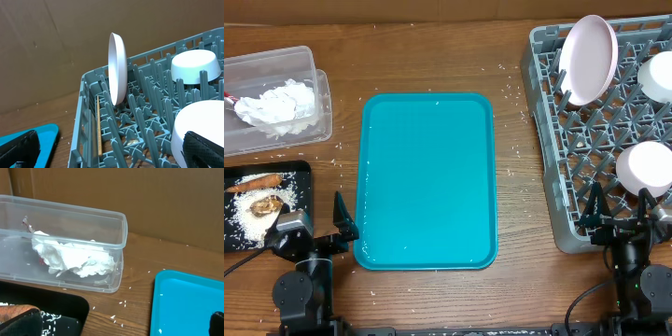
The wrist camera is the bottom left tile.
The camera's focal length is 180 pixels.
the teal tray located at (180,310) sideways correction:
right: 102 mm
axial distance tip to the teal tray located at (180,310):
183 mm
